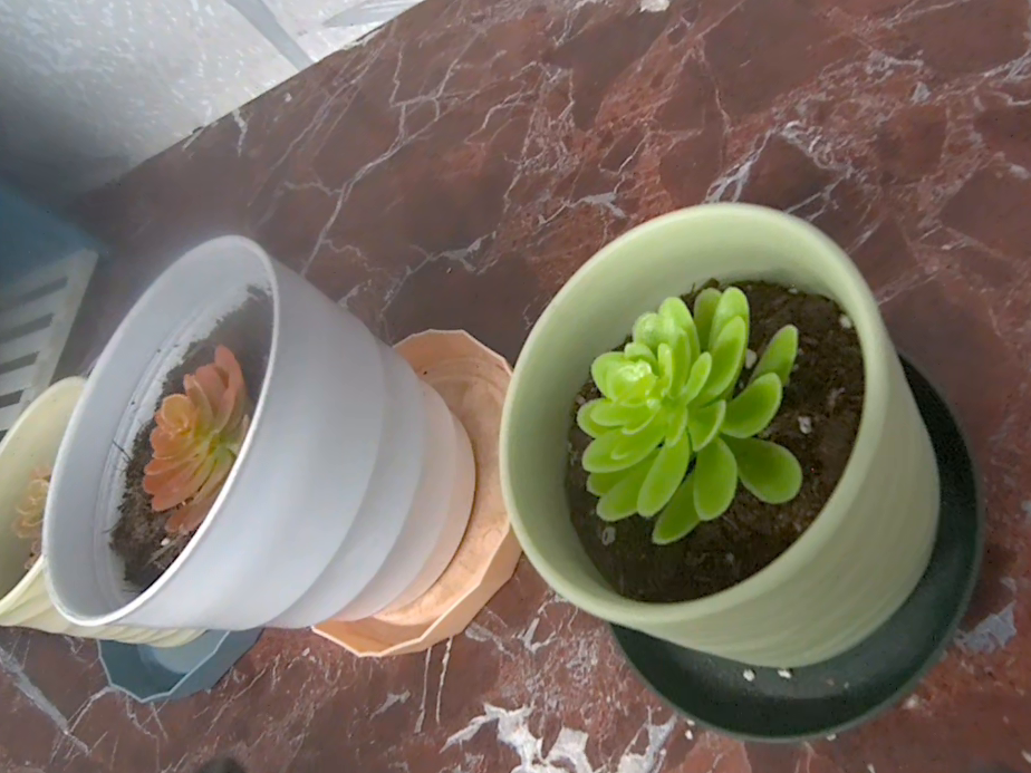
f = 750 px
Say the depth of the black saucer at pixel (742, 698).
24 cm or so.
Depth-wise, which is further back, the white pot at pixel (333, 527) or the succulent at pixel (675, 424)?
The white pot sits farther back.
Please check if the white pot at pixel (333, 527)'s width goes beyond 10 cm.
Yes.
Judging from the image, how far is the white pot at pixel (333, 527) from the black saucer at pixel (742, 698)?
Approximately 14 cm.
